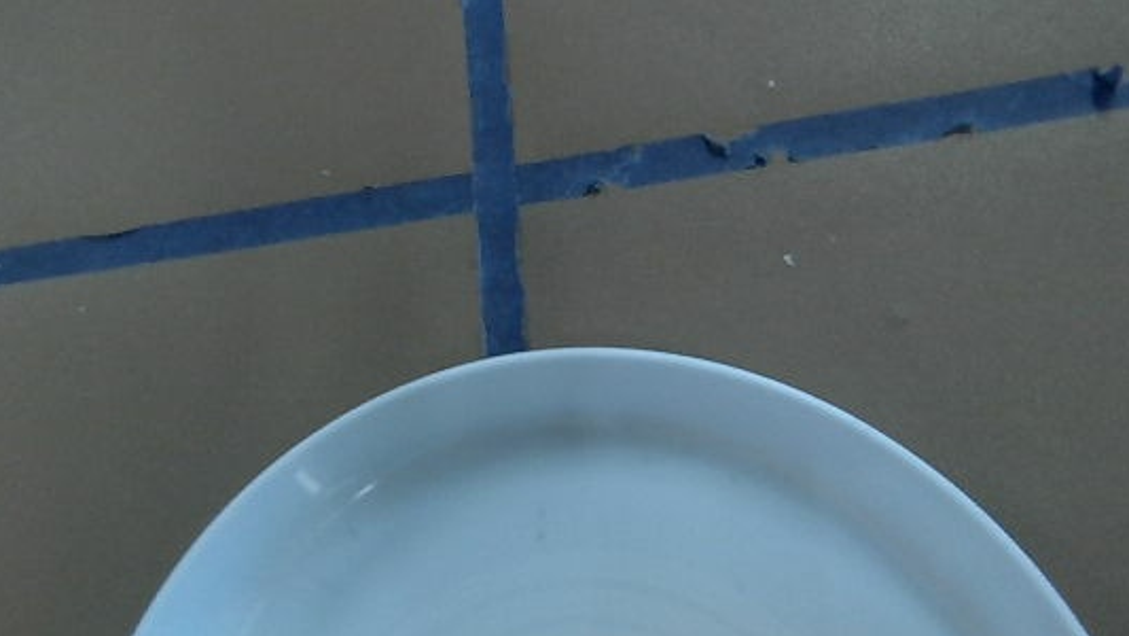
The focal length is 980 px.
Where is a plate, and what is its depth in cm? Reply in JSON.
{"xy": [509, 516], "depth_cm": 19.6}
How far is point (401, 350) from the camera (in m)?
0.215
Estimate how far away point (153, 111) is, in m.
0.248
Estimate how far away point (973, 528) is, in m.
0.163
